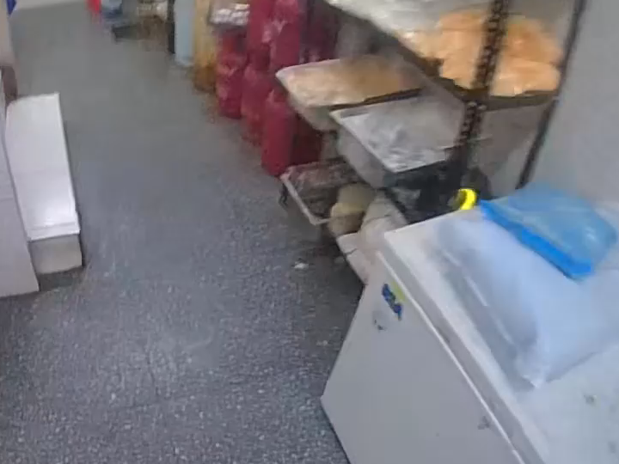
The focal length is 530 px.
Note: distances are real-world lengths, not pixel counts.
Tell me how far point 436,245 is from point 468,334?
215 millimetres

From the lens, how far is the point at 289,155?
252.1 cm

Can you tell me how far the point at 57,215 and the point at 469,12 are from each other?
1.795 m

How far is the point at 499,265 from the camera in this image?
101.8cm

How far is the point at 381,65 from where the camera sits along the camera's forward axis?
2.301 meters

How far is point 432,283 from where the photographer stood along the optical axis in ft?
3.756

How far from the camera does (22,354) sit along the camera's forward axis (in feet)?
5.461

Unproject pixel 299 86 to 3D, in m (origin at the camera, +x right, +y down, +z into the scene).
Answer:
(-0.026, -0.535, 1.922)

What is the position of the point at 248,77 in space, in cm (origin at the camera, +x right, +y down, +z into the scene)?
(-30.1, -79.7, 266.1)

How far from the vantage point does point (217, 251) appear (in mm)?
2301

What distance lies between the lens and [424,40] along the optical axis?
57.84 inches

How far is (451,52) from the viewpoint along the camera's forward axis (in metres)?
1.404

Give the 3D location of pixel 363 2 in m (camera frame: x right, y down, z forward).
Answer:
(0.214, -0.765, 1.689)

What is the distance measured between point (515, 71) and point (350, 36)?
40.85 inches

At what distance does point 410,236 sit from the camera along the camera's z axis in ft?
3.996

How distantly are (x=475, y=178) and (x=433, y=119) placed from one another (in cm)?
33.3

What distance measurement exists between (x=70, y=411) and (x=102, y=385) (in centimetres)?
15.1

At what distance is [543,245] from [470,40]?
2.484 feet
